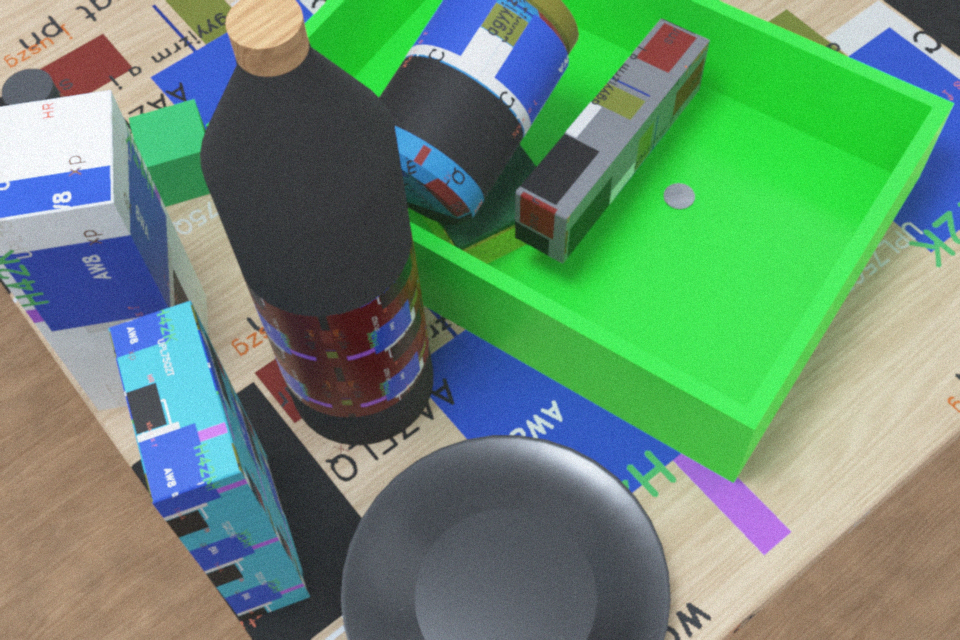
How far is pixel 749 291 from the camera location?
75.2cm

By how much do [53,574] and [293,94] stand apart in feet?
4.445

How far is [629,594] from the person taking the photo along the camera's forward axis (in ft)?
2.132

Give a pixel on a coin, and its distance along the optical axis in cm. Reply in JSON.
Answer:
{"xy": [679, 196], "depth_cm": 78.7}

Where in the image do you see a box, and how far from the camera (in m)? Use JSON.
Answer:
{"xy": [86, 233], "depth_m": 0.576}

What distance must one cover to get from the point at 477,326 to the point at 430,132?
0.129 meters

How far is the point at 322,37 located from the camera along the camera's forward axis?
790 millimetres

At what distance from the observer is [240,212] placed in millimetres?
514

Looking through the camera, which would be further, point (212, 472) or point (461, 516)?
point (461, 516)

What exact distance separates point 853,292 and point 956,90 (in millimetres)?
188

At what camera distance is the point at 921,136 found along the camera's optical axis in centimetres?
71.7

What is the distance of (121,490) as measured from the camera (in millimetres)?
1710

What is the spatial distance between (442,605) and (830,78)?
408 mm

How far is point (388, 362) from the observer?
2.097 feet

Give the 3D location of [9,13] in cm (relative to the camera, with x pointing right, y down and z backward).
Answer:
(-35.4, -23.1, -89.9)

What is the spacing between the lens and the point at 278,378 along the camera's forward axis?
73.7 centimetres

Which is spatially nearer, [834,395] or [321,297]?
[321,297]

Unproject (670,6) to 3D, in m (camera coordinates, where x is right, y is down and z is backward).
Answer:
(0.127, -0.209, -0.794)

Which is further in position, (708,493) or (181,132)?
(181,132)
